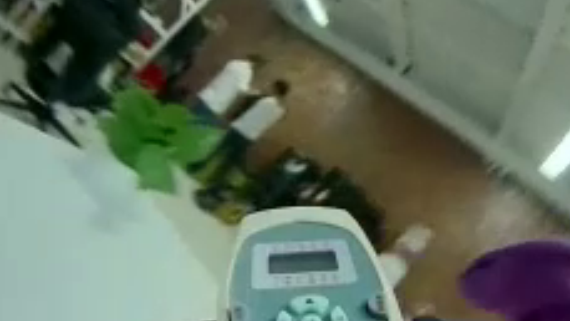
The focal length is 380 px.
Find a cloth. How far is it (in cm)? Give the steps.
Pixel: (235, 80)
Endpoints: (207, 108), (247, 64)
Apparent size = √((247 − 207)² + (108 − 64)²) = 59 px
True size ≈ 68.1 cm
Depth = focal length × true size ÷ apparent size = 380 × 68.1 ÷ 59 = 438.6 cm
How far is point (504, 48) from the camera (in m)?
3.092
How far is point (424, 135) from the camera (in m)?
4.418
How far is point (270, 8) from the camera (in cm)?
570.2
